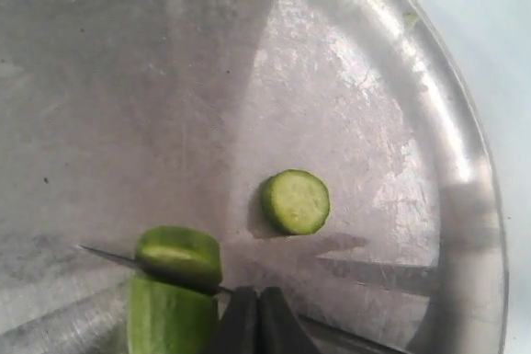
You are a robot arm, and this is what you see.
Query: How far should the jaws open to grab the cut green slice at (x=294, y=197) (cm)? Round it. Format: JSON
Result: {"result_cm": 2}
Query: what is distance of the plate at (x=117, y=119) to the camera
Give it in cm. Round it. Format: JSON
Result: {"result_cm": 13}
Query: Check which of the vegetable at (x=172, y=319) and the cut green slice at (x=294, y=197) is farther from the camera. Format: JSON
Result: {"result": "cut green slice"}
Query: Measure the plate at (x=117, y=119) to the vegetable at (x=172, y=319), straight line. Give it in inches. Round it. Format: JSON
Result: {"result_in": 2}
